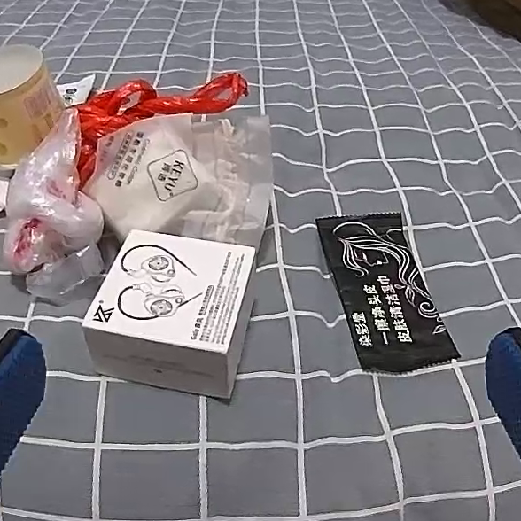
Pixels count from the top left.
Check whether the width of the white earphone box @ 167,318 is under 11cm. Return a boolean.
True
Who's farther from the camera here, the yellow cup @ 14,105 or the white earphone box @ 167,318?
The yellow cup.
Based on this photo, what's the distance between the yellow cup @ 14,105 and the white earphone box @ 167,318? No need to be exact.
0.20m.
